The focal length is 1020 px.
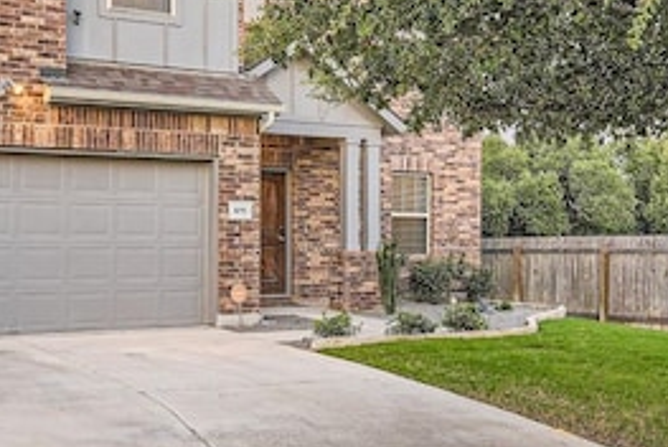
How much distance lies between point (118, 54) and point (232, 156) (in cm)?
186

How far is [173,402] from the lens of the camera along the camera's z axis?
7691 mm

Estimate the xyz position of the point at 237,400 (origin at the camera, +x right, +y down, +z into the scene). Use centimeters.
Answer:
(-73, 132, 785)

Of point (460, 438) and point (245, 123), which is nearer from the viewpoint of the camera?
point (460, 438)

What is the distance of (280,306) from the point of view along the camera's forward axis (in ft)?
49.8

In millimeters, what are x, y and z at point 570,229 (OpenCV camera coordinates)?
(6272, 141, 27332)

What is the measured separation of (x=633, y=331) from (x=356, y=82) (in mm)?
7792

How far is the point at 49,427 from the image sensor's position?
6.85 meters

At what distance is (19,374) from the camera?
887cm

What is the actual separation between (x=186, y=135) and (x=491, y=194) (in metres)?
13.9

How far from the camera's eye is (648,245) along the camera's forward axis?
53.0ft

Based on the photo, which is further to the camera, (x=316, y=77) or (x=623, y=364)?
(x=623, y=364)

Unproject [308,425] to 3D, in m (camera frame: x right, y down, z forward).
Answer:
(-0.17, 1.35, 7.03)

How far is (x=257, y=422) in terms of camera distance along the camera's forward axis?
23.2ft

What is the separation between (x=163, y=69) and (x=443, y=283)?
20.4 ft

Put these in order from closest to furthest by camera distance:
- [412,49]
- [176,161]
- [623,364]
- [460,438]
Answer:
[412,49]
[460,438]
[623,364]
[176,161]

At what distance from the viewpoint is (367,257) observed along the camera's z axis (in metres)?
15.0

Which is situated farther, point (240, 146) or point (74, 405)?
point (240, 146)

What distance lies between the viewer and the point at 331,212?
51.4ft

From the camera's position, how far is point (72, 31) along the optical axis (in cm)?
1193

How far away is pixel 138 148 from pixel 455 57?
6.85 metres

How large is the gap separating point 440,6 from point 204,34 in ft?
26.9

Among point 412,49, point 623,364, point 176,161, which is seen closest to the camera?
point 412,49
